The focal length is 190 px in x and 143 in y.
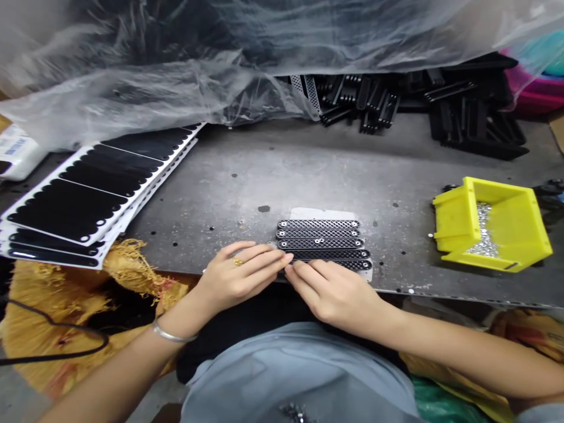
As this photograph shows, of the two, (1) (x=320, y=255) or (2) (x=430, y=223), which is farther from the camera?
(2) (x=430, y=223)

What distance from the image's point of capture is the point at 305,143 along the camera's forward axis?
0.41m

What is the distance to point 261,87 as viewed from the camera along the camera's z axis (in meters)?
0.35

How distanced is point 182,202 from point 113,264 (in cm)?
15.6

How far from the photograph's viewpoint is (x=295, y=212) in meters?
0.34

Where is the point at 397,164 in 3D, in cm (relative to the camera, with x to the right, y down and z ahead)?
(25.3, -13.5, 40.5)

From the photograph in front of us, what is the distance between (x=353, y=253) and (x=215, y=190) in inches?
10.99

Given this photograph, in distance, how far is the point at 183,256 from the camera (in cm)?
30.2

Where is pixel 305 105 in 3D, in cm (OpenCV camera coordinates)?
(4.9, -29.1, 39.0)

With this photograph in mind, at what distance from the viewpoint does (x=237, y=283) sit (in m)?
0.21

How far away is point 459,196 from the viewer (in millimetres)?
312

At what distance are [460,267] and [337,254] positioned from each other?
0.777 feet

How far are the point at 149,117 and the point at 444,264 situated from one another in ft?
1.98

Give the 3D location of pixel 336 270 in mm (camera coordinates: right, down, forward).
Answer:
(64, 90, 216)

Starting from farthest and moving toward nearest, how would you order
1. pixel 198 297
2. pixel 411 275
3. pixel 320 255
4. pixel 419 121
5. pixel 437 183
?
pixel 419 121 → pixel 437 183 → pixel 411 275 → pixel 320 255 → pixel 198 297

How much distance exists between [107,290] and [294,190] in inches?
21.90

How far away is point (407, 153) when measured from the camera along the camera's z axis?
423 millimetres

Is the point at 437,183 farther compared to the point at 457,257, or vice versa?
the point at 437,183

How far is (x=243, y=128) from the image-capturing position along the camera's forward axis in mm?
429

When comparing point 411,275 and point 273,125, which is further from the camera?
point 273,125

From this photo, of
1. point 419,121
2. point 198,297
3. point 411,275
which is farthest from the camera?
point 419,121

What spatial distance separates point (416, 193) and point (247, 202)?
34.3cm

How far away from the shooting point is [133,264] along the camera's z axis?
0.936ft
